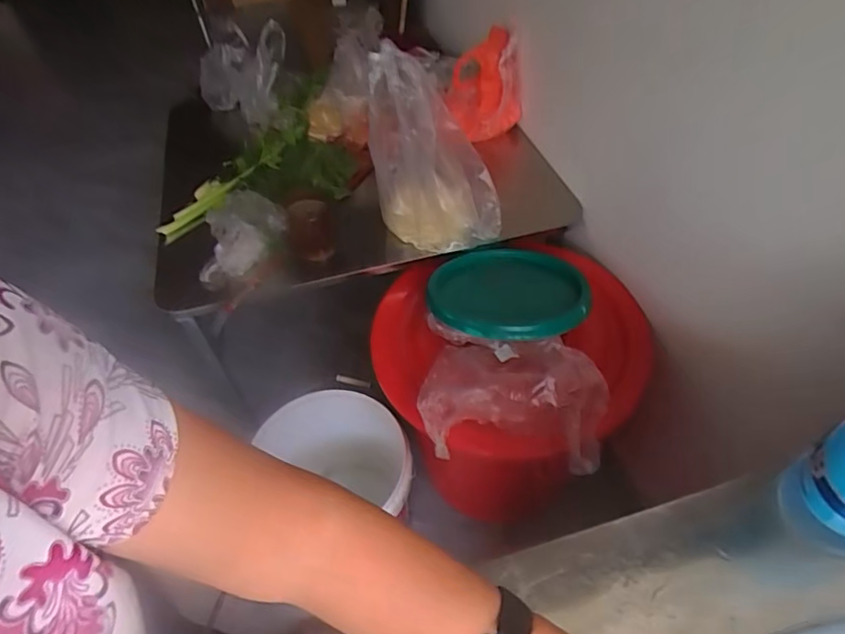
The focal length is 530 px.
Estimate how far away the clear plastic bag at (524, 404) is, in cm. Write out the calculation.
Edges: (421, 386), (606, 409)
True size ≈ 29.5 cm
Size in pixels = sqrt((606 - 421)^2 + (409 - 386)^2) = 186 px
Depth = focal length * true size / size in pixels = 530 * 29.5 / 186 = 84.1 cm
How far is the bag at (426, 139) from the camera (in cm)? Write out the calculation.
Edges: (388, 39), (431, 253)
True size ≈ 39.6 cm
Size in pixels = sqrt((431 - 388)^2 + (253 - 39)^2) = 218 px
Depth = focal length * true size / size in pixels = 530 * 39.6 / 218 = 96.3 cm
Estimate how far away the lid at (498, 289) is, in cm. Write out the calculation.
Edges: (425, 296), (591, 296)
True size ≈ 30.3 cm
Size in pixels = 591 - 425 = 166 px
Depth = focal length * true size / size in pixels = 530 * 30.3 / 166 = 96.7 cm
